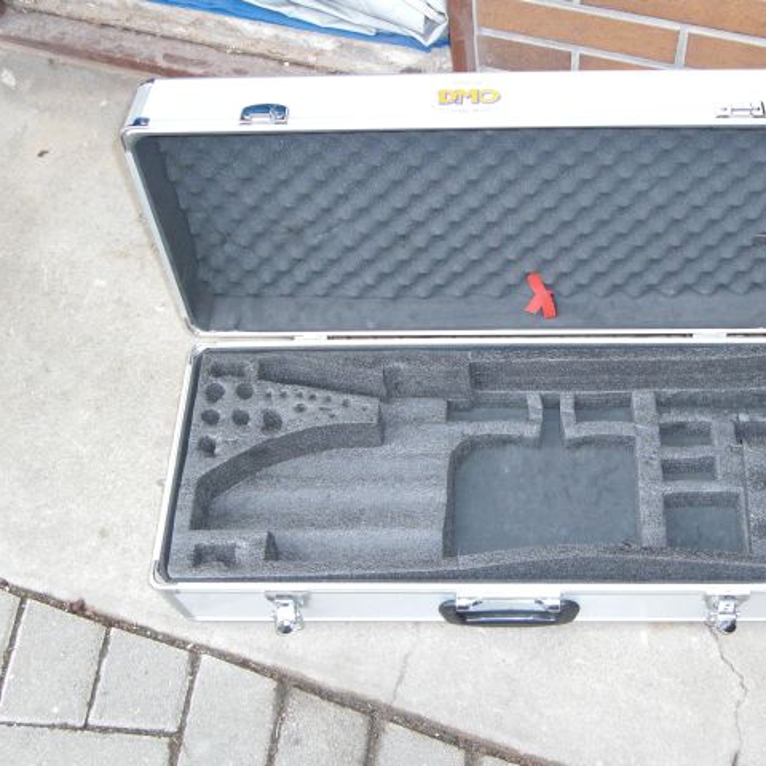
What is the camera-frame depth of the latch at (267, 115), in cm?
105.7
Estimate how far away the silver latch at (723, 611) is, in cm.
115.8
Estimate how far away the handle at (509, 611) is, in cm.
117.2
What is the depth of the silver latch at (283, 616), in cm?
117.7
